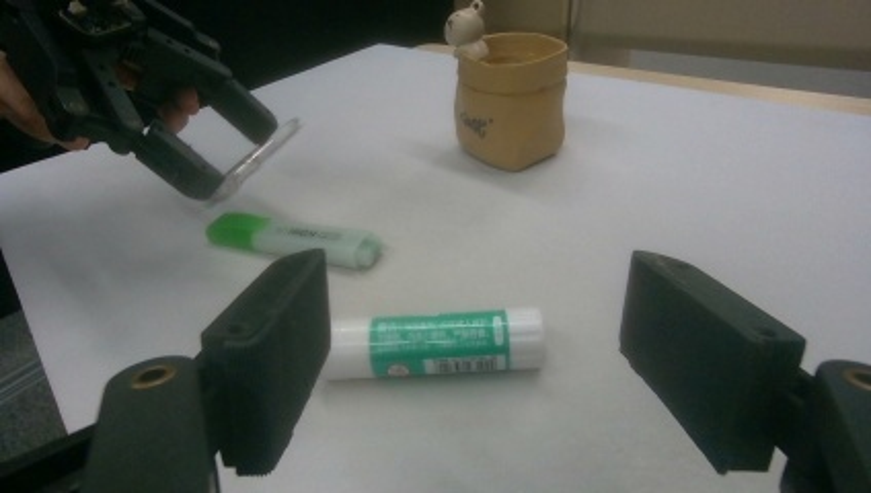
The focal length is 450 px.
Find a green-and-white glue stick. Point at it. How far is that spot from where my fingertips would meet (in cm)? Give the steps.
Where the fingertips would meet: pixel (469, 281), depth: about 11.2 cm
Green-and-white glue stick: pixel (432, 344), depth: about 18.2 cm
Forward = object depth - fingertip depth = 18.2 - 11.2 = 7.0 cm
Right of the fingertips: about -0.9 cm
Down from the fingertips: about 3.1 cm
Distance = sqrt(forward^2 + right^2 + down^2) = sqrt(7.0^2 + (-0.9)^2 + 3.1^2) = 7.7 cm
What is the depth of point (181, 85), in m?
0.269
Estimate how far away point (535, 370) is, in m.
0.195
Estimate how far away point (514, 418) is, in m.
0.179
